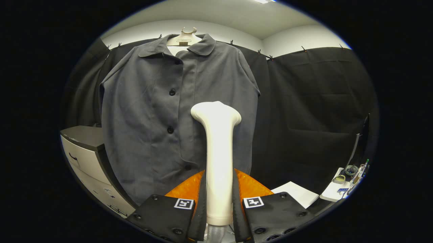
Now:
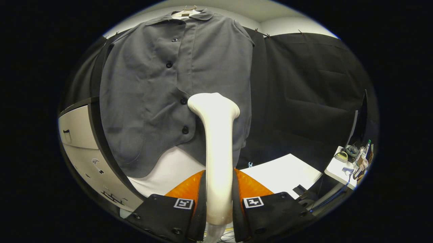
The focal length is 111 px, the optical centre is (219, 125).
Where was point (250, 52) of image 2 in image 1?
[254, 107]
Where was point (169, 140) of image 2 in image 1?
hidden
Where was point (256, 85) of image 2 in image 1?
[259, 116]
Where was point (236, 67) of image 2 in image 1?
[238, 129]
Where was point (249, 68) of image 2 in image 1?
[252, 130]
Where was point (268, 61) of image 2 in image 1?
[271, 89]
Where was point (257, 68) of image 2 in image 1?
[260, 97]
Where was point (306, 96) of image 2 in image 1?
[308, 124]
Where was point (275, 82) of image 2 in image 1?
[278, 111]
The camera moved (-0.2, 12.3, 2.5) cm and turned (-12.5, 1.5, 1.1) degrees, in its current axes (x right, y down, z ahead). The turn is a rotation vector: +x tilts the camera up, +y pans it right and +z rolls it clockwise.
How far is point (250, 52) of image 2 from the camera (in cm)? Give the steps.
Same point in image 1: (254, 107)
Lens distortion: too large to triangulate
Depth by eye ≈ 23.5 cm
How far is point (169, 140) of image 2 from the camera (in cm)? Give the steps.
Same point in image 1: hidden, so can't triangulate
Depth by eye ≈ 23.9 cm
